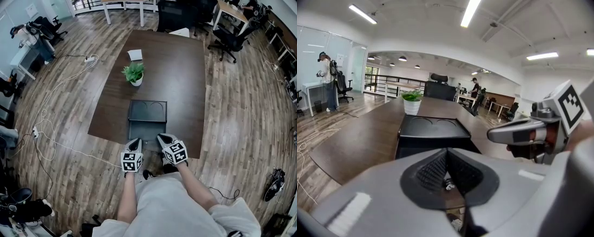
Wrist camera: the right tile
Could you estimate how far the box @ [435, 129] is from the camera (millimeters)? 279
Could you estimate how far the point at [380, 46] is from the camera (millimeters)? 2028
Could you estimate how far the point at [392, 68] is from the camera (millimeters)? 3842
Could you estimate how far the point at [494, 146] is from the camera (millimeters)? 359
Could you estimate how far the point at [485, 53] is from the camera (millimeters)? 2562
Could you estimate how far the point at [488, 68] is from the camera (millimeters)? 2855
